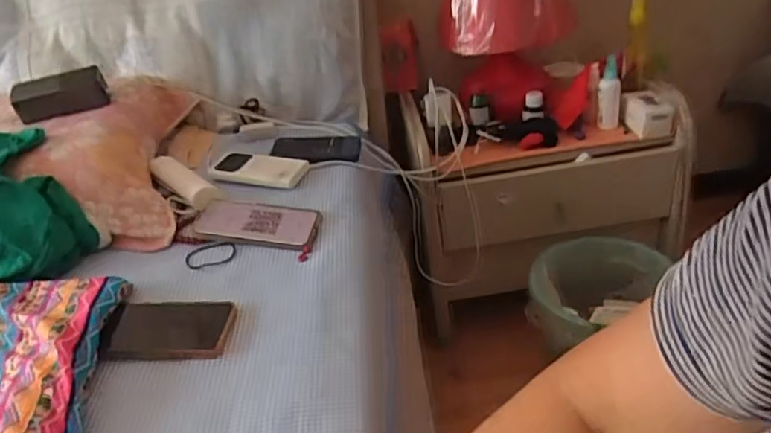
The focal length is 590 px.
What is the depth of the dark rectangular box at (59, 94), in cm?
89.3
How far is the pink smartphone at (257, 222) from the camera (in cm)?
79.2
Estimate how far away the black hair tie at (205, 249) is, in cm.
76.5
